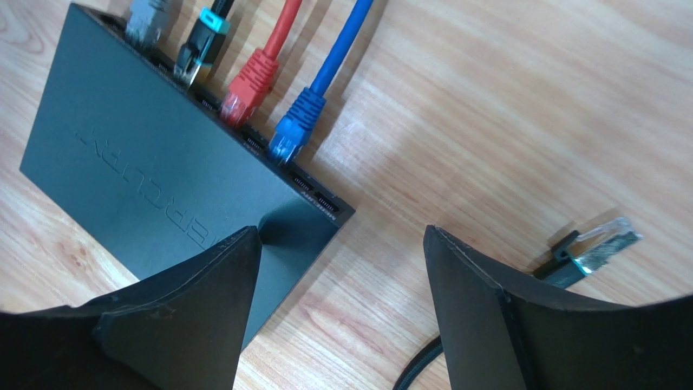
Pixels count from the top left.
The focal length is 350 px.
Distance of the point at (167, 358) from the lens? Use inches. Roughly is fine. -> about 3 inches
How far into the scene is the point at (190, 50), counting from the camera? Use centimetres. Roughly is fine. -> about 15 centimetres
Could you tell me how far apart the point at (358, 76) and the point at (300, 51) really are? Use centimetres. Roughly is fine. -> about 3 centimetres
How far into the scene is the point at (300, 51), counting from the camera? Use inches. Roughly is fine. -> about 6 inches
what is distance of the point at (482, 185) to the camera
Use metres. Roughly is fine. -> about 0.15 metres
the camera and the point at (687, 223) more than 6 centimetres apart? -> yes
